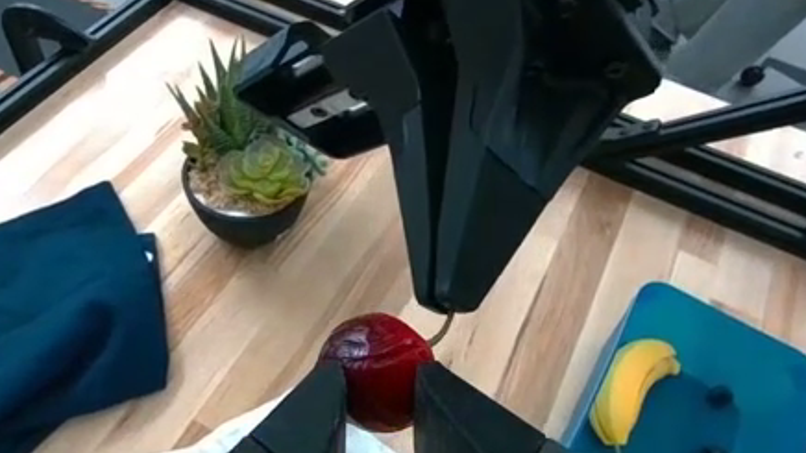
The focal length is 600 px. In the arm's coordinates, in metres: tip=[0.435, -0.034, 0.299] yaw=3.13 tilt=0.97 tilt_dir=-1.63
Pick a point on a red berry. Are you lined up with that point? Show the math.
Red berry: pixel (378, 367)
Going straight down, the gripper lands at: (388, 392)
Gap right in the image ≈ -0.003 m
Gap up in the image ≈ 0.003 m
Image right, in the arm's axes = (cos(yaw), sin(yaw)) = (cos(3.13), sin(3.13)) = (-1.000, 0.012)
Image up, in the arm's axes = (-sin(yaw), cos(yaw)) = (-0.012, -1.000)
Move = gap right × image right + gap up × image up = -0.003 × (-1.000, 0.012) + 0.003 × (-0.012, -1.000) = (0.003, -0.003) m
Target = tip + move = (0.435, -0.034) + (0.003, -0.003) = (0.438, -0.037) m
Distance to move = √(0.003² + (-0.003)²) = 0.004 m
Lined up (within 0.02 m)? 0.004 < 0.02, so yes
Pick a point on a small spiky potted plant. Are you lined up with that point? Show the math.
Small spiky potted plant: pixel (241, 154)
Going straight down, the gripper lands at: (388, 392)
Gap right in the image ≈ -0.068 m
Gap up in the image ≈ 0.302 m
Image right, in the arm's axes = (cos(yaw), sin(yaw)) = (cos(3.13), sin(3.13)) = (-1.000, 0.012)
Image up, in the arm's axes = (-sin(yaw), cos(yaw)) = (-0.012, -1.000)
Move = gap right × image right + gap up × image up = -0.068 × (-1.000, 0.012) + 0.302 × (-0.012, -1.000) = (0.064, -0.303) m
Target = tip + move = (0.435, -0.034) + (0.064, -0.303) = (0.499, -0.337) m
Distance to move = √(0.064² + (-0.303)²) = 0.310 m
Lined up (within 0.02 m)? 0.310 ≥ 0.02, so no
